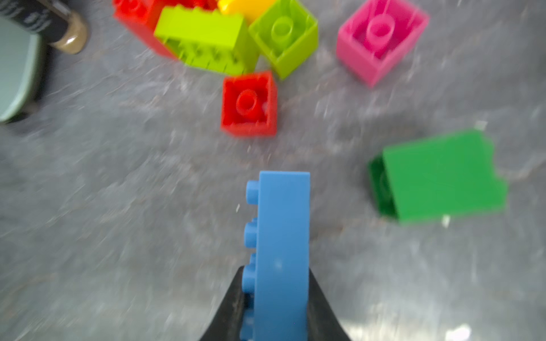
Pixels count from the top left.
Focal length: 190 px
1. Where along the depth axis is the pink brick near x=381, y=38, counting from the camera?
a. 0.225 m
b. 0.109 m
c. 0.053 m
b.
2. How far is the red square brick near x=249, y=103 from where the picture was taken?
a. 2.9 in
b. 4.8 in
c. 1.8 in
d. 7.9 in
b.
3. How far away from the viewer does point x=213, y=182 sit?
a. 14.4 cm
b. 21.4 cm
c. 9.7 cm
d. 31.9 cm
a.
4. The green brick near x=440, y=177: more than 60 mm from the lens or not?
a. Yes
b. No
a.
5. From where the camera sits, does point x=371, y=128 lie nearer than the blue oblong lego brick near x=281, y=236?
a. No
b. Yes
a.
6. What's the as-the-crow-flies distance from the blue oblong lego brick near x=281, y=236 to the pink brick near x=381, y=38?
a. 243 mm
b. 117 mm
b.
